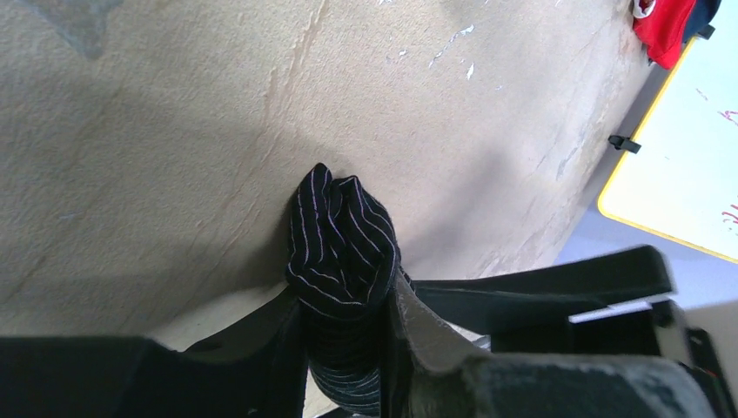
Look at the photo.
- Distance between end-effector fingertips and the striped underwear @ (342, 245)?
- 0.7 in.
